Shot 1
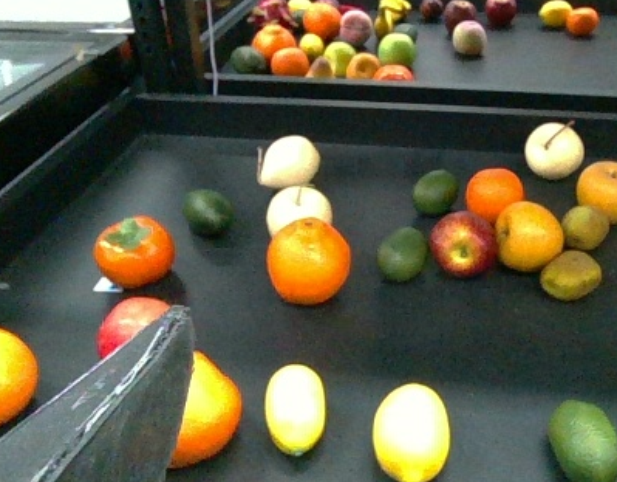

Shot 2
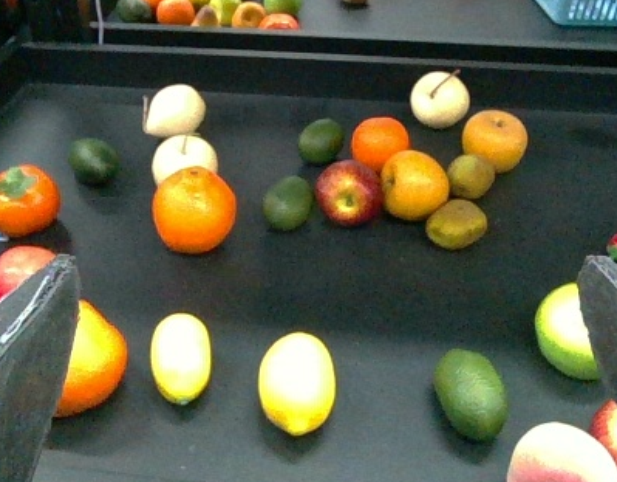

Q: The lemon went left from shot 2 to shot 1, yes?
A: no
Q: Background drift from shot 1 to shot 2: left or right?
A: left
